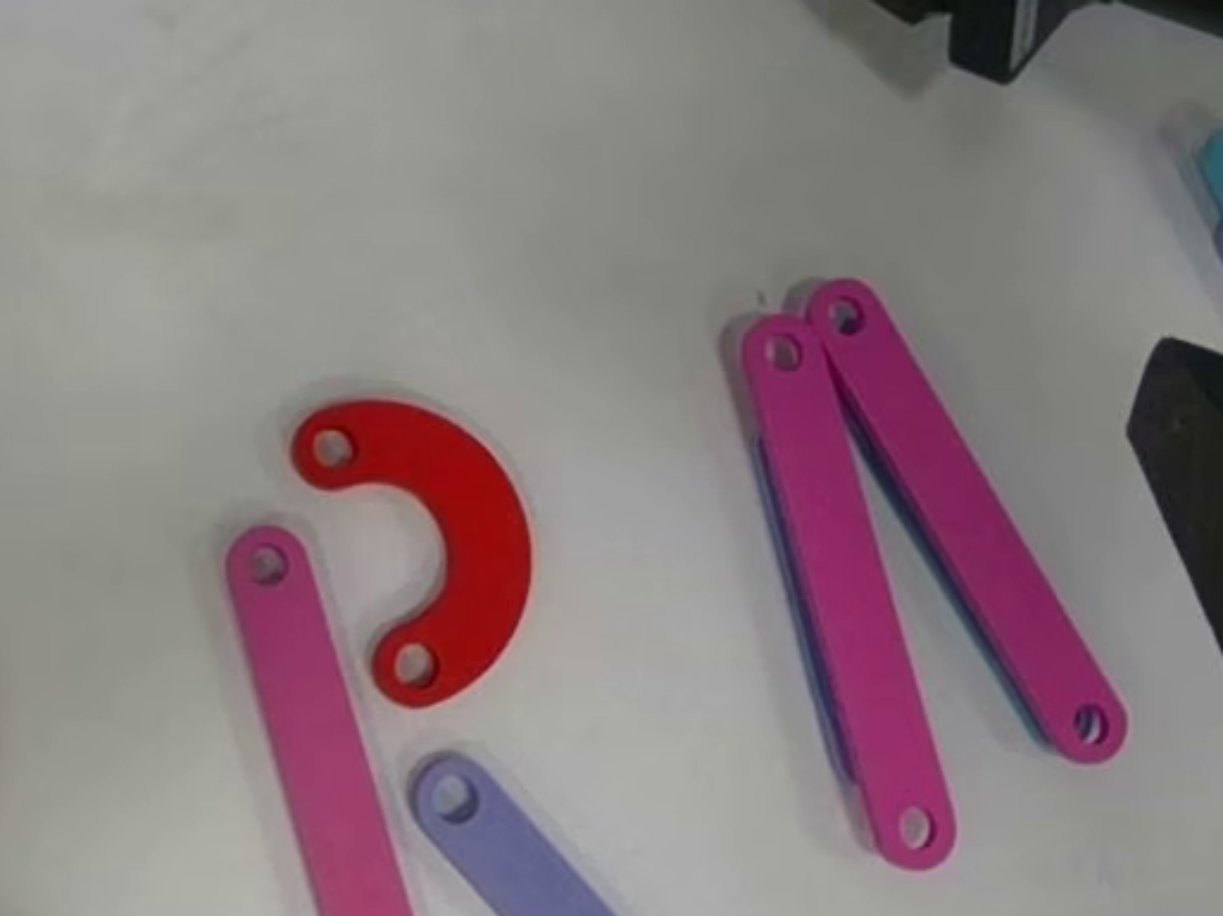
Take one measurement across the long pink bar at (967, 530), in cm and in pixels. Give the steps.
Real size ≈ 13.0 cm
Edges: (822, 287), (1106, 761)
Apparent size = √((1106 − 822)² + (761 − 287)²) = 553 px
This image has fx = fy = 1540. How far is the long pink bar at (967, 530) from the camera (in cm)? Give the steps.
Depth = focal length × real size / apparent size = 1540 × 13.0 / 553 = 36.2 cm
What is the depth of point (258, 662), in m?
0.32
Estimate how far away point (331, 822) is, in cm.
31.9
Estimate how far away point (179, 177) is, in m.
0.35
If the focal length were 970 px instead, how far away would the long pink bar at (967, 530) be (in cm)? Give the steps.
Depth = focal length × real size / apparent size = 970 × 13.0 / 553 = 22.8 cm
